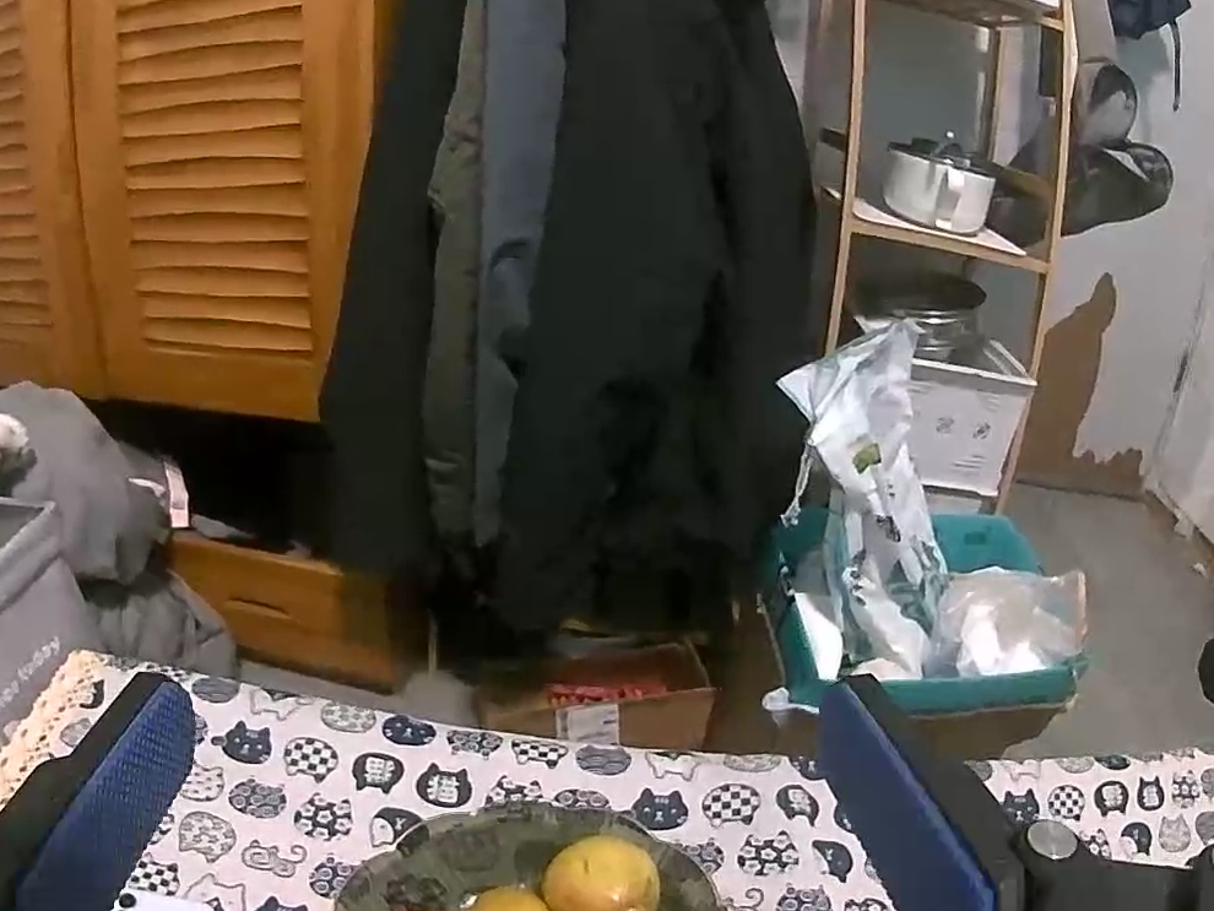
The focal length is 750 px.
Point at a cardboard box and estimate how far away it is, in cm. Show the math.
Pixel: (618, 697)
Endpoints: (477, 696), (713, 696)
Size in pixels = 713 - 477 = 236 px
Real size ~ 29.4 cm
Distance from the camera = focal length * real size / size in pixels = 750 * 29.4 / 236 = 93.4 cm
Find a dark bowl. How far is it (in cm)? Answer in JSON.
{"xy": [442, 863], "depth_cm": 45.4}
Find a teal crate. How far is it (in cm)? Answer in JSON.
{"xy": [973, 542], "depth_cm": 81.3}
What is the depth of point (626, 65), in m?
0.571
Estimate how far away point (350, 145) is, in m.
0.676
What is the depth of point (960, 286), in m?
0.904
